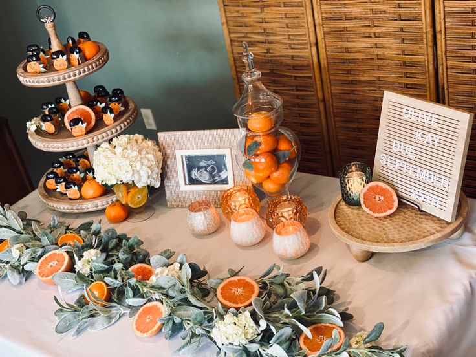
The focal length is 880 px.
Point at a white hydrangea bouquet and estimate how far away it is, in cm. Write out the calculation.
Location: (129, 162)
Edges: (93, 161), (161, 162)
Size in the image = √((161 - 93)² + (162 - 161)²) = 68 px
Real size ≈ 16.7 cm
Distance from the camera = focal length · real size / size in the image = 880 · 16.7 / 68 = 216.1 cm
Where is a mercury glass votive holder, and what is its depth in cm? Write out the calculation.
Location: (286, 210)
Edges: (266, 213), (306, 207)
Size in the image = √((306 - 266)² + (213 - 207)²) = 40 px
Real size ≈ 9.5 cm
Distance from the camera = focal length · real size / size in the image = 880 · 9.5 / 40 = 209.0 cm
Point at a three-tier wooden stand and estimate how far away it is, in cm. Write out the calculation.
Location: (63, 132)
Edges: (54, 15), (81, 211)
Size in the image = √((81 - 54)² + (211 - 15)²) = 198 px
Real size ≈ 50.9 cm
Distance from the camera = focal length · real size / size in the image = 880 · 50.9 / 198 = 226.2 cm
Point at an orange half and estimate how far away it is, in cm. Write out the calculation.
Location: (237, 292)
Edges: (216, 295), (259, 288)
Size in the image = √((259 - 216)² + (295 - 288)²) = 44 px
Real size ≈ 9.0 cm
Distance from the camera = focal length · real size / size in the image = 880 · 9.0 / 44 = 180.0 cm
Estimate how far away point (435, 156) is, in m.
1.857
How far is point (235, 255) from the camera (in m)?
2.066
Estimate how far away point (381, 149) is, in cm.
197.7
